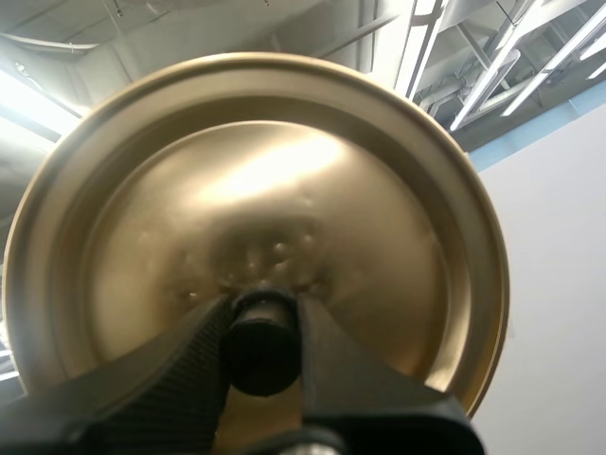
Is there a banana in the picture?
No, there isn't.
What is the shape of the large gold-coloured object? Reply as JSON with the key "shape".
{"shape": "round"}
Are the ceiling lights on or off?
They are on.
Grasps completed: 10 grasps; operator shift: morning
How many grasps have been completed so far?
So far, 10 grasps have been completed.
Pixel [545, 220] is it farther from camera than pixel [450, 63]? (yes/no)
no
